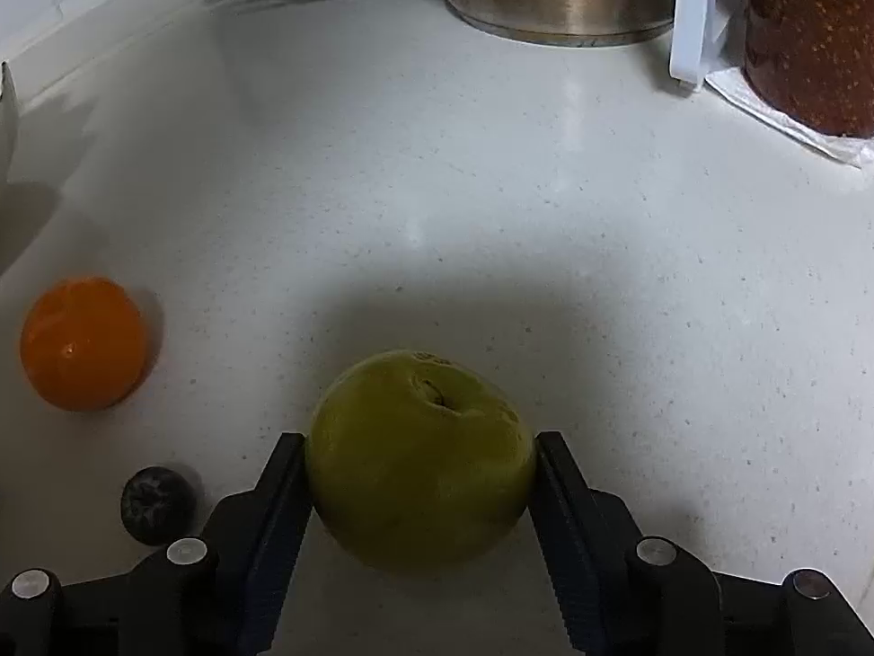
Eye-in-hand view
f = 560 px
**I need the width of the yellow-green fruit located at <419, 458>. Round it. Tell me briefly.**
The real-world width of the yellow-green fruit located at <419, 458> is close to 4 cm.

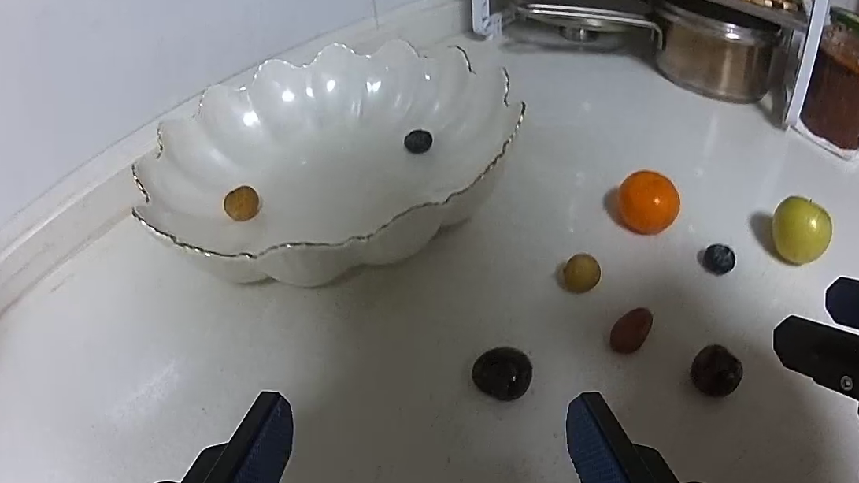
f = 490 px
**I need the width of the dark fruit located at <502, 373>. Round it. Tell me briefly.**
The real-world width of the dark fruit located at <502, 373> is close to 3 cm.

